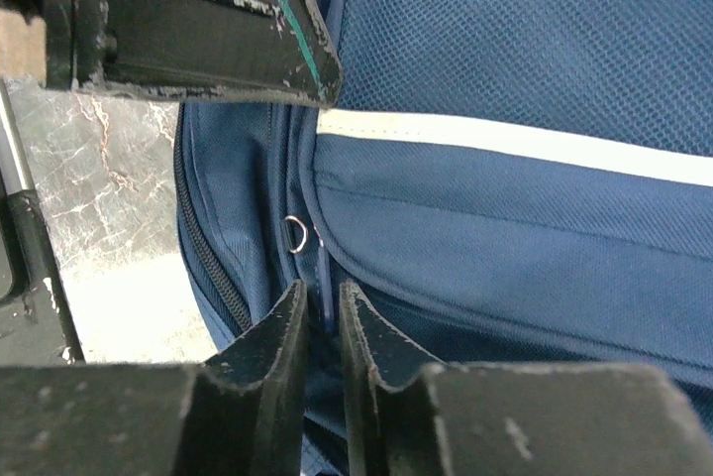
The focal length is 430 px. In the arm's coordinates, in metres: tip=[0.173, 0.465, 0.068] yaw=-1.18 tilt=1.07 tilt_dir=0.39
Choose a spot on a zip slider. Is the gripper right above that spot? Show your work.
Zip slider: pixel (326, 288)
Where the gripper would land: (324, 287)
Offset right in the picture ~ 0.001 m
Offset up in the picture ~ 0.000 m
Picture right, in the arm's axes = (cos(yaw), sin(yaw)) = (cos(-1.18), sin(-1.18)) = (0.381, -0.925)
Picture up, in the arm's axes = (-sin(yaw), cos(yaw)) = (0.925, 0.381)
Move = offset right * picture right + offset up * picture up = 0.001 * (0.381, -0.925) + 0.000 * (0.925, 0.381) = (0.000, -0.001) m
New position = tip + move = (0.173, 0.465) + (0.000, -0.001) = (0.173, 0.464) m
Length of the move = sqrt(0.000**2 + (-0.001)**2) = 0.001 m
Lined up (within 0.02 m)? 0.001 < 0.02, so yes
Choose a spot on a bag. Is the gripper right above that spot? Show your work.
Bag: pixel (515, 180)
Where the gripper would land: (324, 287)
Offset right in the picture ~ 0.057 m
Offset up in the picture ~ 0.030 m
Picture right, in the arm's axes = (cos(yaw), sin(yaw)) = (cos(-1.18), sin(-1.18)) = (0.381, -0.925)
Picture up, in the arm's axes = (-sin(yaw), cos(yaw)) = (0.925, 0.381)
Move = offset right * picture right + offset up * picture up = 0.057 * (0.381, -0.925) + 0.030 * (0.925, 0.381) = (0.049, -0.041) m
New position = tip + move = (0.173, 0.465) + (0.049, -0.041) = (0.222, 0.424) m
Length of the move = sqrt(0.049**2 + (-0.041)**2) = 0.064 m
Lined up (within 0.02 m)? 0.064 >= 0.02, so no
